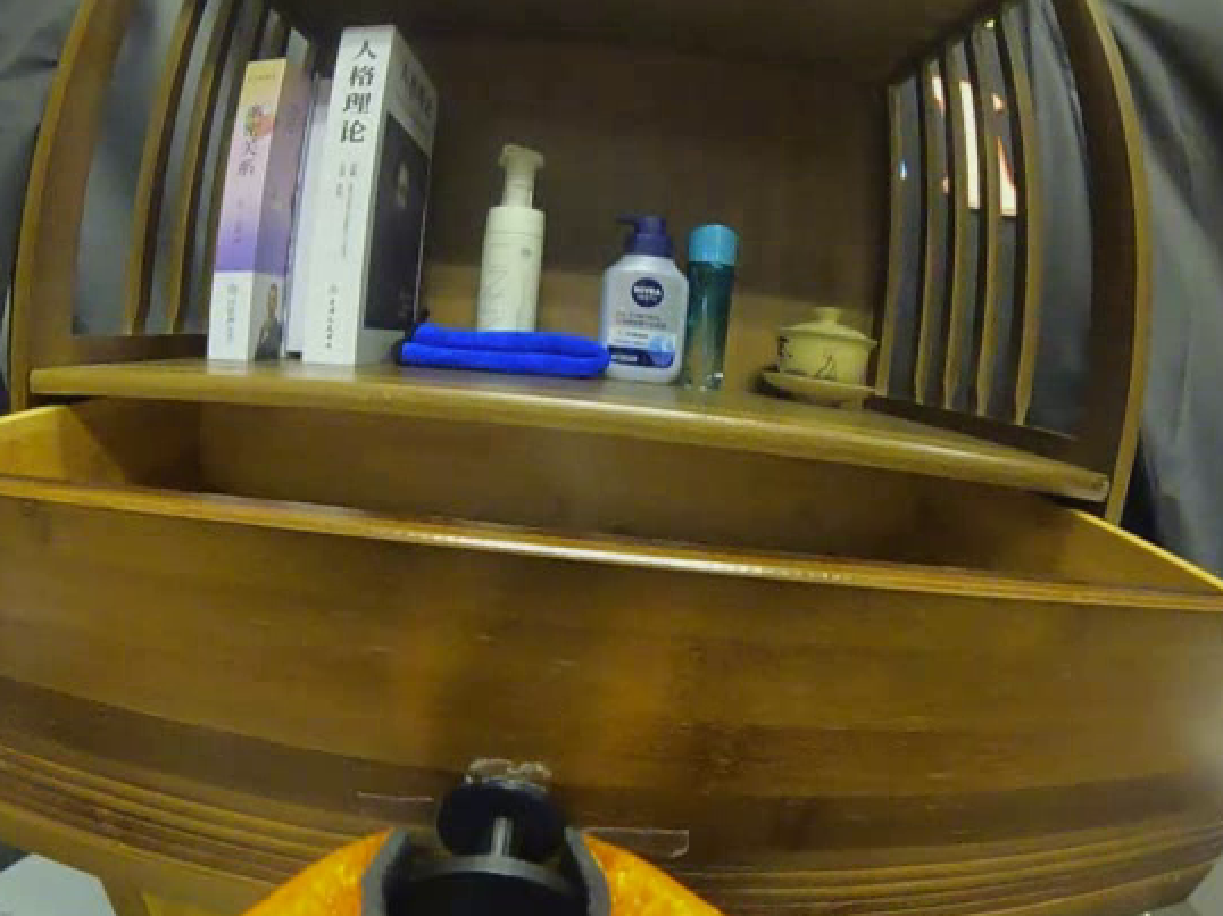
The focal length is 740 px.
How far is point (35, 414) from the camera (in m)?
0.290
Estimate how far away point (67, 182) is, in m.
0.287
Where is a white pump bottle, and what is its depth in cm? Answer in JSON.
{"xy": [512, 242], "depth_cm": 49.8}
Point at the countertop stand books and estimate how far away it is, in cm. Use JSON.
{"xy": [330, 201], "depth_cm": 40.2}
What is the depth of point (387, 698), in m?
0.145
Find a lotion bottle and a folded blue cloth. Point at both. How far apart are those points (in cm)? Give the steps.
Lotion bottle: at (644, 303), depth ≈ 49.4 cm
Folded blue cloth: at (503, 353), depth ≈ 46.4 cm
Difference in the image plane ≈ 11.3 cm
Depth difference = 49.4 - 46.4 = 3.0 cm
Distance = sqrt(difference in the image plane^2 + depth difference^2) = sqrt(11.3^2 + 3.0^2) = 11.7 cm
